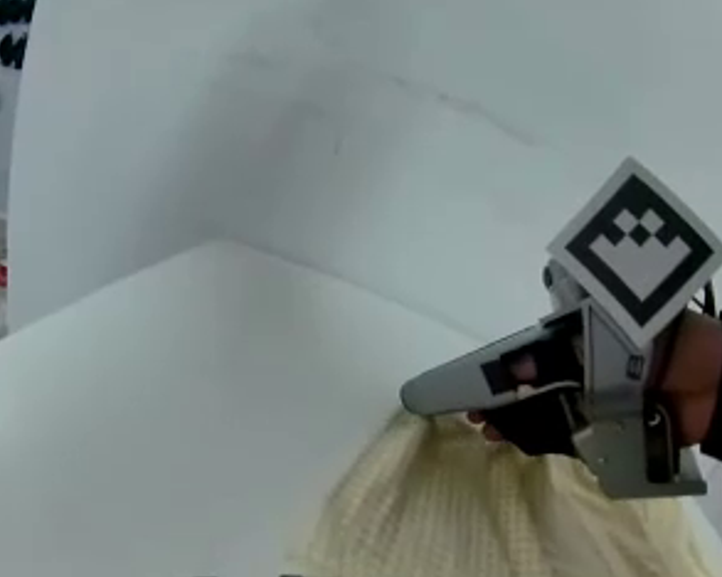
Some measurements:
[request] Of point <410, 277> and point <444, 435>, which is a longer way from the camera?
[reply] Point <410, 277>.
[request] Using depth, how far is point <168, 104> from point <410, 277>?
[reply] 43.7 cm.
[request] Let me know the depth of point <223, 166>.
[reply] 53.1 cm.
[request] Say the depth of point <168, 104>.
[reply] 50.6 cm.
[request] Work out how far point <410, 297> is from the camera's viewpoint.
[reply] 58.4 cm.
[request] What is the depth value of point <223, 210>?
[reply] 54.4 cm.
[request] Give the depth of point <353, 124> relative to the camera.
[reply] 53.1 cm.
